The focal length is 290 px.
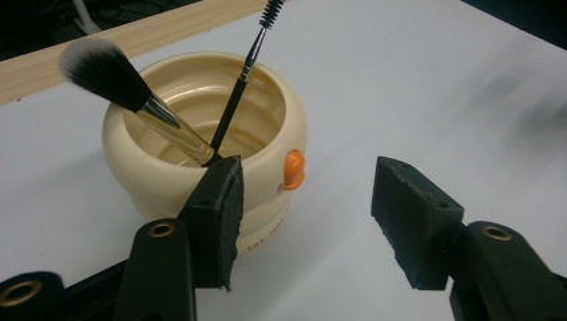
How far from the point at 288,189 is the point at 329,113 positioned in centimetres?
17.0

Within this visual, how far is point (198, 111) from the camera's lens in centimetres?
20.1

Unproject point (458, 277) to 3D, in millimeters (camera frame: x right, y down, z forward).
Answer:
(42, 28, 69)

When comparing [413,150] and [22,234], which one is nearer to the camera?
[22,234]

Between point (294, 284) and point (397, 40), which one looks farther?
point (397, 40)

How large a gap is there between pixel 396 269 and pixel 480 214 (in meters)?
0.100

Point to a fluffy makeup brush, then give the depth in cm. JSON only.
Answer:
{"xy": [107, 71], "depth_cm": 11.8}

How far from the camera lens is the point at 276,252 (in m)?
0.208

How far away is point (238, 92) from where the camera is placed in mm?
164

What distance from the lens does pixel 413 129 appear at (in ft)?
0.974

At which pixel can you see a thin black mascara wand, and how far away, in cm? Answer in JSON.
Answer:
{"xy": [244, 66], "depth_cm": 16.0}

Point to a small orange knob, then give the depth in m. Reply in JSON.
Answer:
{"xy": [294, 171], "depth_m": 0.137}

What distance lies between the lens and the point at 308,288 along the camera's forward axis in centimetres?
19.7

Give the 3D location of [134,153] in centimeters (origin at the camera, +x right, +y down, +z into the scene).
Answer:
(-6.4, -0.3, 12.4)

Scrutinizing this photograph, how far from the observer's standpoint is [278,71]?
12.71 inches

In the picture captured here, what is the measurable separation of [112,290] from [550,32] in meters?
0.688

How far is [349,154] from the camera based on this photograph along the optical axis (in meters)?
0.268

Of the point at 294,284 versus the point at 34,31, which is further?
the point at 34,31

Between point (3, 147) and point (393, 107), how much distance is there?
353 millimetres

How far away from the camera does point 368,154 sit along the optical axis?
270 millimetres
